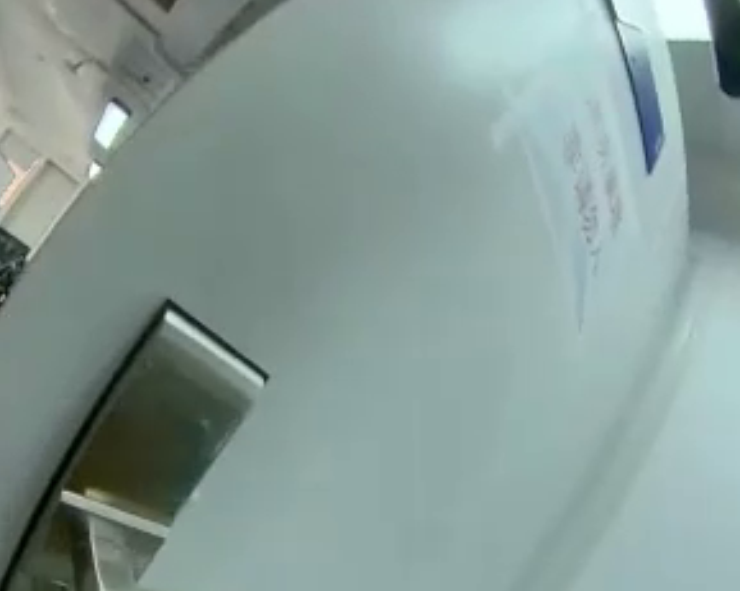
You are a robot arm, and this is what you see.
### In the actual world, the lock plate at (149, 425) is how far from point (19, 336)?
Around 7.1cm.

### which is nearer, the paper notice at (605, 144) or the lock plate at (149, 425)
The lock plate.

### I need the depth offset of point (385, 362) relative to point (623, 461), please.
Around -45.3cm.

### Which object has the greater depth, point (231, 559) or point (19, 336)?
Point (231, 559).

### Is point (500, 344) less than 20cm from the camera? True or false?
False.

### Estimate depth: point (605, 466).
Around 72.0cm.

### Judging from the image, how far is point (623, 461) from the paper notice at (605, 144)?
Around 62.5cm.

